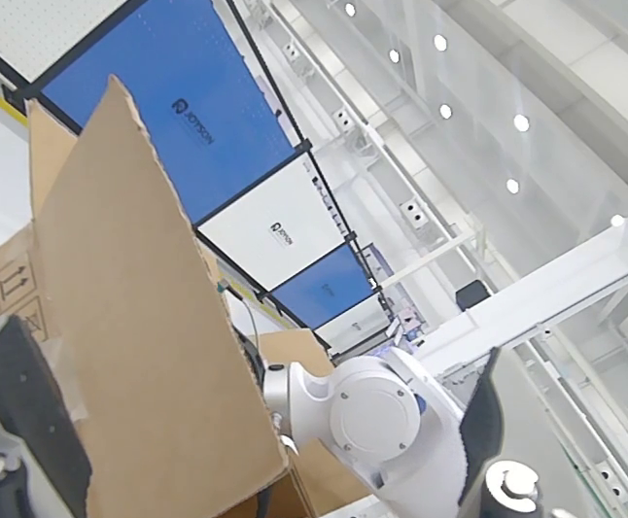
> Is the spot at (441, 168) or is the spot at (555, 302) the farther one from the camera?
spot at (441, 168)
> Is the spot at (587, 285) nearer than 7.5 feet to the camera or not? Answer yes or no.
no
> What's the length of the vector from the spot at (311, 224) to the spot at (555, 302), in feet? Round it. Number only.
10
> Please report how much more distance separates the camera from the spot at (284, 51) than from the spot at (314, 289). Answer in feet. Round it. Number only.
10
